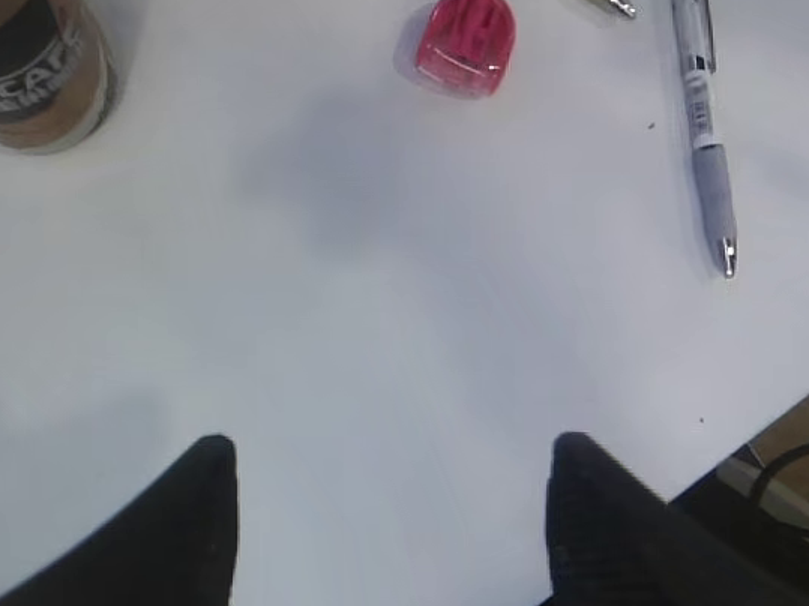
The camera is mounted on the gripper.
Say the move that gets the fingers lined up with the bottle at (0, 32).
Just 11.1 cm left and 6.6 cm up.

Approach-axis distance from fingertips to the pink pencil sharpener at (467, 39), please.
I'd say 21.4 cm.

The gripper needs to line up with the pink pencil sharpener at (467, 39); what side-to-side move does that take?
Close to 3.1 cm right.

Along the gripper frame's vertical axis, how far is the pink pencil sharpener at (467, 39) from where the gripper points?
Shift 6.0 cm up.

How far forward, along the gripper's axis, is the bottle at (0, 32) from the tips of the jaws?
Estimated 12.2 cm.

